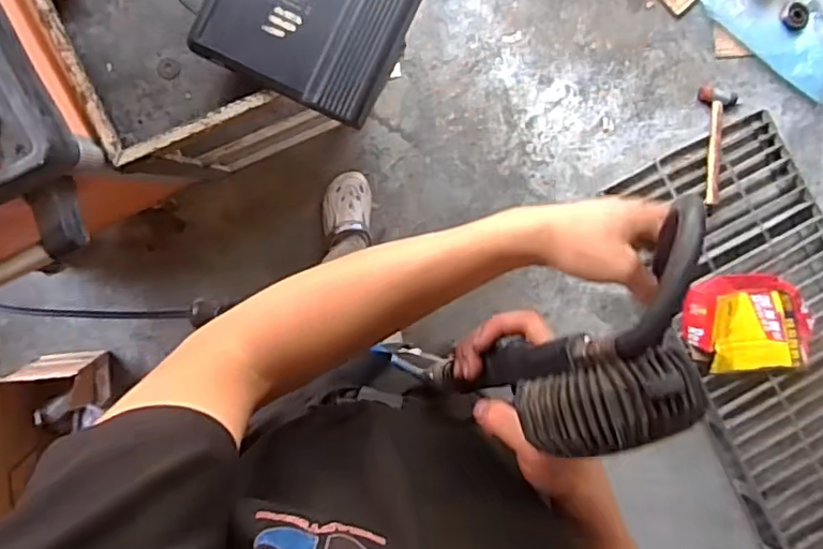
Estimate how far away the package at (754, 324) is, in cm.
138.2
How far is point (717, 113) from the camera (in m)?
1.417
